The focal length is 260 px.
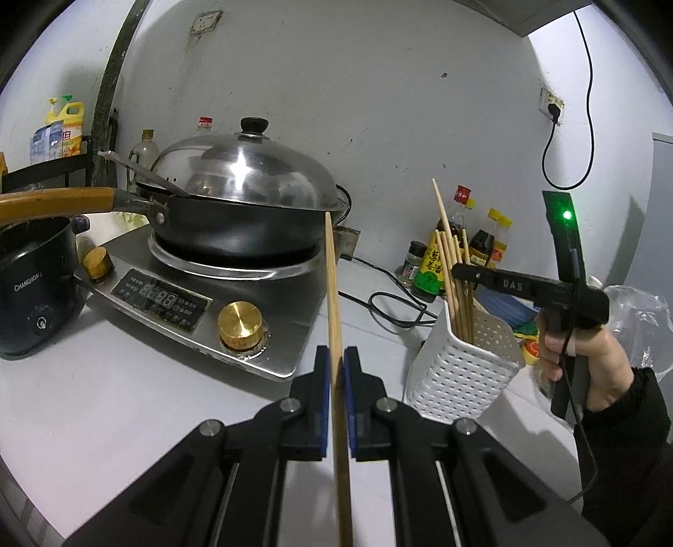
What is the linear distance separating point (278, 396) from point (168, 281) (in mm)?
177

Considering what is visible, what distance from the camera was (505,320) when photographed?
1.388ft

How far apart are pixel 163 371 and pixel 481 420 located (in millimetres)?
402

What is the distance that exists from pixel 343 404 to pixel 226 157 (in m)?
0.27

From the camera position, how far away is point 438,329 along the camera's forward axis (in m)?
0.28

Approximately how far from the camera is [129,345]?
239mm

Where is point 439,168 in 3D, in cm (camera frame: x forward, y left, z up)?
(54.1, -25.7, 28.8)

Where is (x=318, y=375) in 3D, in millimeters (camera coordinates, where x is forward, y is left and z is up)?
(100, 6, -36)

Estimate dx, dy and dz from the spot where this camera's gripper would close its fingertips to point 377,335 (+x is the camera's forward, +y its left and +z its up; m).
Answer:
(0.270, -0.071, -0.043)

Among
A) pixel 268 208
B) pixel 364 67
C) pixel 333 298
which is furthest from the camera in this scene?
pixel 364 67

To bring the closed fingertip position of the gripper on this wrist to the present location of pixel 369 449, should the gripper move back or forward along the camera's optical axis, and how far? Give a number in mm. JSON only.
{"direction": "back", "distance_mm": 65}

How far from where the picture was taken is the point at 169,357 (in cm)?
25.0

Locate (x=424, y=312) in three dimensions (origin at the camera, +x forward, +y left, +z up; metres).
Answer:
(0.504, -0.187, -0.053)

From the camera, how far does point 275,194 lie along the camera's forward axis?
10.54 inches

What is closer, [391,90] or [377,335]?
[377,335]

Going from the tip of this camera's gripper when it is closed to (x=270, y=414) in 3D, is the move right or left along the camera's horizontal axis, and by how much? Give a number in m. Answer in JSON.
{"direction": "left", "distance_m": 0.020}

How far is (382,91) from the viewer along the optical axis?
1.551ft

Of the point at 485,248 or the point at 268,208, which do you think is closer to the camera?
the point at 268,208

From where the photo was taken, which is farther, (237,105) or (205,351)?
(237,105)

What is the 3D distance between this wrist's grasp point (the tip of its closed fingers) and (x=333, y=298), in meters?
0.04

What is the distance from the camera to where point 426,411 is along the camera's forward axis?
0.848 ft

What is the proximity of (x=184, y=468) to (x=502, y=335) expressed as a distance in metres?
0.35

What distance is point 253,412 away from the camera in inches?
9.03

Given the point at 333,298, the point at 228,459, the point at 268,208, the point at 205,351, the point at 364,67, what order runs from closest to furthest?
1. the point at 228,459
2. the point at 333,298
3. the point at 205,351
4. the point at 268,208
5. the point at 364,67

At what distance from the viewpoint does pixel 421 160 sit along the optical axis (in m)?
0.54

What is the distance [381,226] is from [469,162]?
28.7 centimetres

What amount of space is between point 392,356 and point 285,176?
0.28 metres
